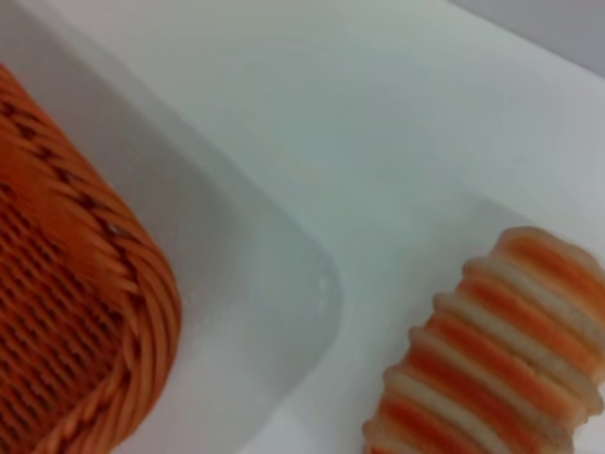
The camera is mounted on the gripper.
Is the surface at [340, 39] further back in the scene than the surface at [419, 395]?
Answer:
yes
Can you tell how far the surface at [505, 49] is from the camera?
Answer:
0.260 metres
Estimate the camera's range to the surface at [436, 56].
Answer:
0.265 metres
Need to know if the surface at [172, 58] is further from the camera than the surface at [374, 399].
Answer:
yes
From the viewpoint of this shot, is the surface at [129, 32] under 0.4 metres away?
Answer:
yes
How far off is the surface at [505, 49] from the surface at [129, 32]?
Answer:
0.189 metres
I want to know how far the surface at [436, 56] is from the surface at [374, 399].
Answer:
0.155 metres
